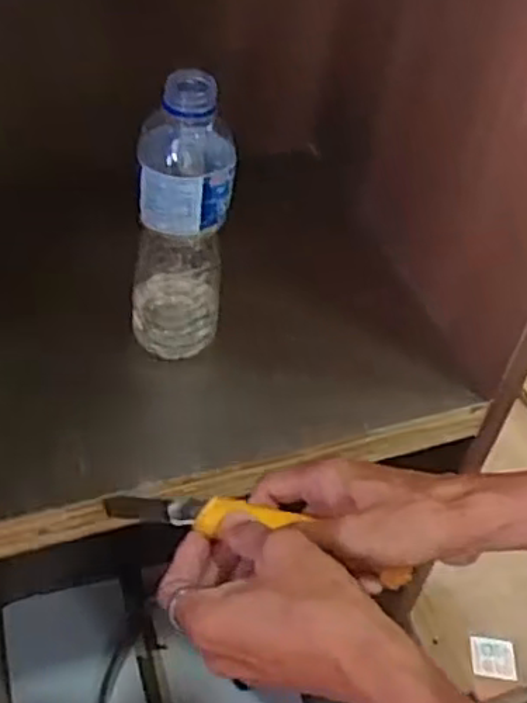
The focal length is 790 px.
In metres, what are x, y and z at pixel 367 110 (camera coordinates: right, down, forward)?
(0.076, -0.177, 0.565)

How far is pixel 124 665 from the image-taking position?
1.163 metres

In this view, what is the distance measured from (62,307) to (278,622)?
1.278ft

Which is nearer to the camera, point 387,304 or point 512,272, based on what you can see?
point 512,272

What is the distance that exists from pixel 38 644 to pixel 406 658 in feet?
3.083

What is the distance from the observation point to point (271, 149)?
1.949 ft

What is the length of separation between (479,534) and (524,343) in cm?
15.6

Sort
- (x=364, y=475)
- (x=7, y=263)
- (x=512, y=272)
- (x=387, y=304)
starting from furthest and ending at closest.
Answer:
(x=7, y=263) → (x=387, y=304) → (x=512, y=272) → (x=364, y=475)

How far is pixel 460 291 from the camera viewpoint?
1.838 ft

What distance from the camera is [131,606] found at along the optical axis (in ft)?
3.969

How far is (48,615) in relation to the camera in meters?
1.180

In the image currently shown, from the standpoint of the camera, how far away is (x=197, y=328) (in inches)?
21.25

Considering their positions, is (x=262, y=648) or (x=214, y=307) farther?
(x=214, y=307)

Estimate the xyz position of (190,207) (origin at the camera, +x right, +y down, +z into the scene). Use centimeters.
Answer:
(-4.3, -8.5, 45.3)

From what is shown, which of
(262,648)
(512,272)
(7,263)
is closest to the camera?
(262,648)

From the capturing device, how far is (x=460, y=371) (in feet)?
1.881

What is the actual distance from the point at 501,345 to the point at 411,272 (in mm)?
81

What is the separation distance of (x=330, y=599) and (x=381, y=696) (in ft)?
0.151

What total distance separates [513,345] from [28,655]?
89.9 centimetres

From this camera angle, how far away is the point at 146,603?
3.982ft

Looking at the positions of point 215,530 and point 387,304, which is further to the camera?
point 387,304

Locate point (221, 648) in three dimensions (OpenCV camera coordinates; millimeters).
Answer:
(-21, 142, 395)

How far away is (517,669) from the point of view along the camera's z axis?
868 mm
